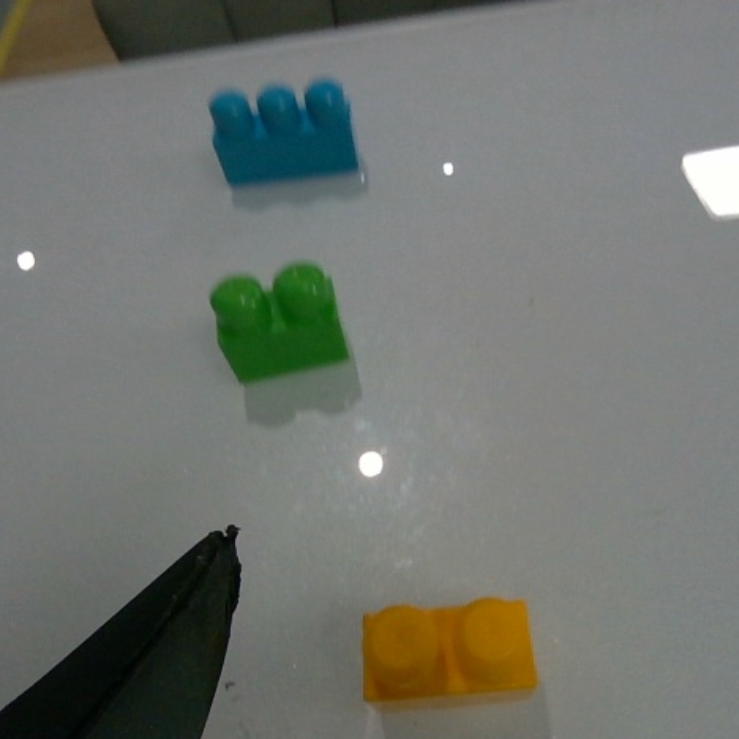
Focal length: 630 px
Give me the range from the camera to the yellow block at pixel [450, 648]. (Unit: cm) 22.1 cm.
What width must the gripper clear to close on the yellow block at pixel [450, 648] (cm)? 2.9 cm.
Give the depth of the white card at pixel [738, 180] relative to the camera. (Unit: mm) 424 mm.
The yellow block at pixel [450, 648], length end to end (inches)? 2.3 in.
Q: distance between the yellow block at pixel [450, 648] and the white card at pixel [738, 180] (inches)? 14.6 in.
